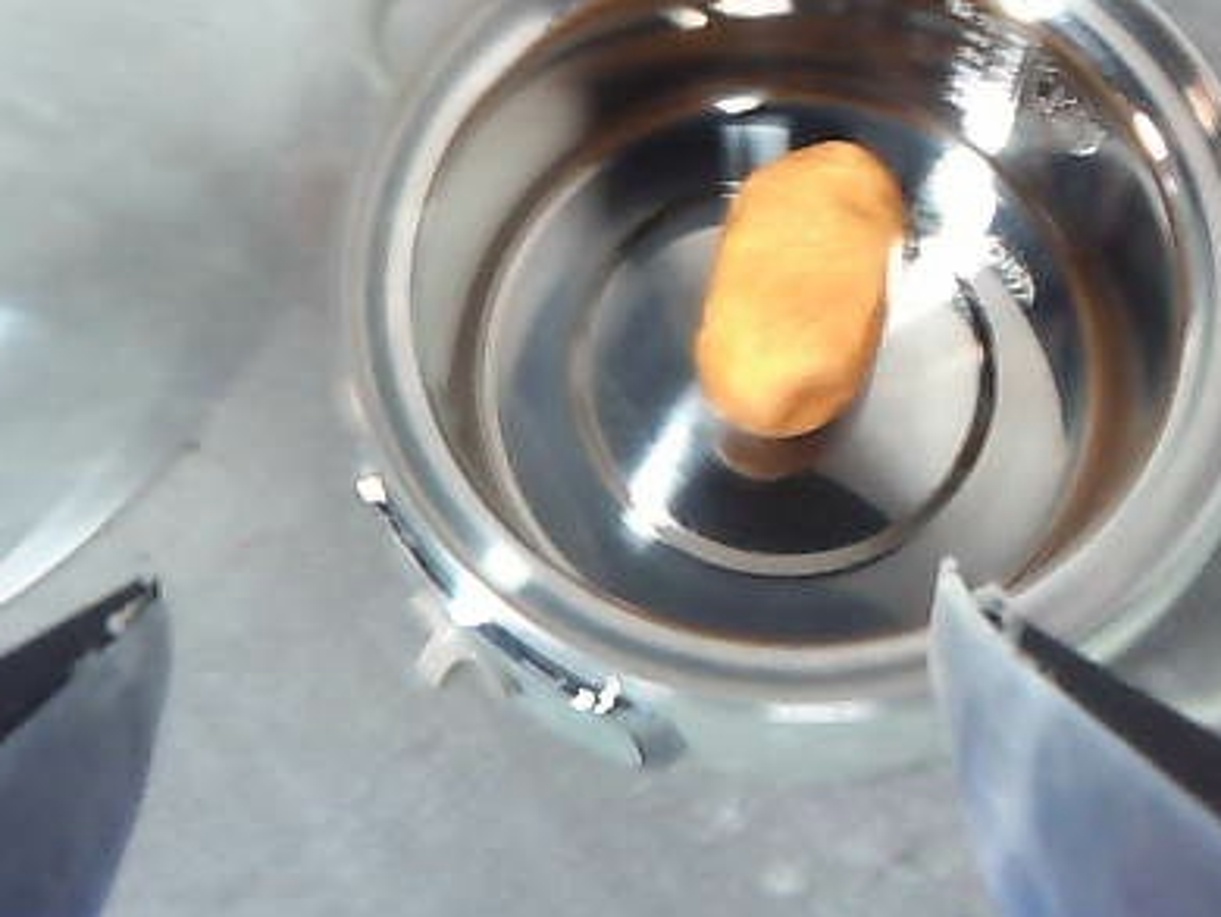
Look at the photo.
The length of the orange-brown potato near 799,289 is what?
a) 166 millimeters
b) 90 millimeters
b) 90 millimeters
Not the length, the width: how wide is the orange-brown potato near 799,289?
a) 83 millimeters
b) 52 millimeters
b) 52 millimeters
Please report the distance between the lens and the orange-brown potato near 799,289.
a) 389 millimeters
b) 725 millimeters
a) 389 millimeters
